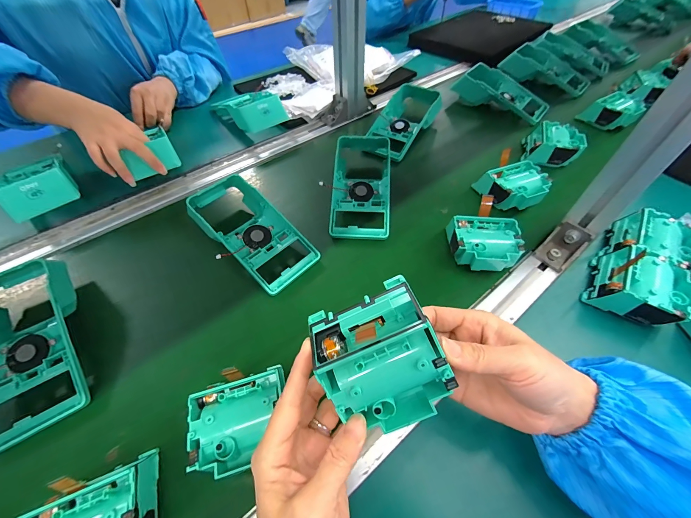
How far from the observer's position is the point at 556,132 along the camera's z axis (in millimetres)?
490

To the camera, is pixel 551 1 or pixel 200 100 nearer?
pixel 200 100

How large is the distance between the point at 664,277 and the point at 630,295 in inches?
2.15

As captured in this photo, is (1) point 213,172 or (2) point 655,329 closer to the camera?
(2) point 655,329

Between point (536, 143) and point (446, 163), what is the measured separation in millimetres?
142

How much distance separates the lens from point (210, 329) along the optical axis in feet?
1.154

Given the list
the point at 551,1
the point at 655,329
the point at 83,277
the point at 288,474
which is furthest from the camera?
the point at 551,1

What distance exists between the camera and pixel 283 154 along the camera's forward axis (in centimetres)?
52.7

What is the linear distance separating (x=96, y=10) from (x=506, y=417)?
84.1 cm

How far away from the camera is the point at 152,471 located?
0.771ft

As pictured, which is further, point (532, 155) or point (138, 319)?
point (532, 155)

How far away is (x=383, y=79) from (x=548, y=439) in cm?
70.3

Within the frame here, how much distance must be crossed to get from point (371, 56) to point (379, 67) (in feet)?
0.130

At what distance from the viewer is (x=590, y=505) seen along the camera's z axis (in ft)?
0.641

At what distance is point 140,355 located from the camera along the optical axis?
319 mm

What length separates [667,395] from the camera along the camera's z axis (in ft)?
0.625

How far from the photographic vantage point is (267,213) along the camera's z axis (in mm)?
399

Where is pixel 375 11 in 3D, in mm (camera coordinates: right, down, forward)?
(83, -687, 818)

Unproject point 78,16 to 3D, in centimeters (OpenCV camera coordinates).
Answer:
(-46.2, -42.0, 51.1)

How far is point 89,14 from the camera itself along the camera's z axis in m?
0.518

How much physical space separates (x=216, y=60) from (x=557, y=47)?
2.708 ft

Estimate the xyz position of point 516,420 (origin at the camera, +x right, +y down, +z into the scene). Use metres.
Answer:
(0.114, 0.107, 0.196)

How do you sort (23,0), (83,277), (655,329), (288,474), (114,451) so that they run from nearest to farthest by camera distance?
(288,474), (114,451), (655,329), (83,277), (23,0)
